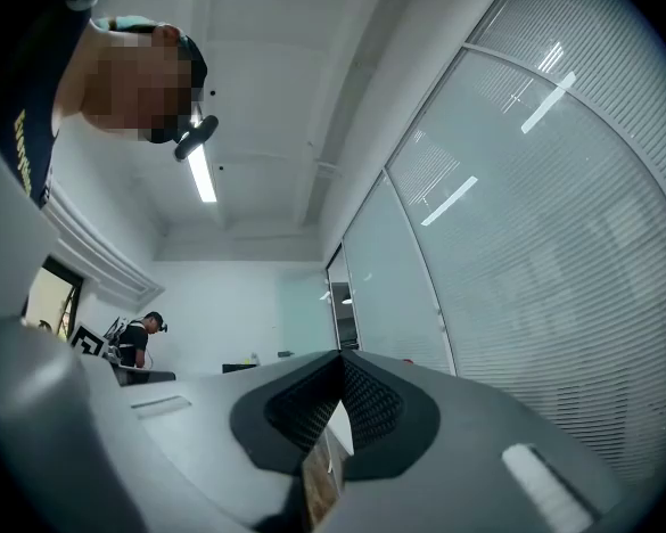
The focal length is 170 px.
dist the point at (380, 240) to the point at (272, 306)?
Options: 3.08 m | 8.16 m | 5.01 m | 1.89 m
1.89 m
Estimate the distance between the camera and the point at (422, 175).
Options: 1.78 m | 0.92 m
0.92 m
For this image, determine the depth of the point at (380, 240).
Options: 1.40 m | 0.85 m
1.40 m
What's the distance to the point at (272, 306) from the camera position?
Options: 2.49 m | 1.19 m | 0.56 m
2.49 m
At what distance from the camera does the point at (235, 325) appear?
Options: 1.11 m | 2.24 m
2.24 m
Depth check: which is nearer the camera, the point at (475, 267) or the point at (328, 141)?
Options: the point at (328, 141) | the point at (475, 267)
the point at (475, 267)
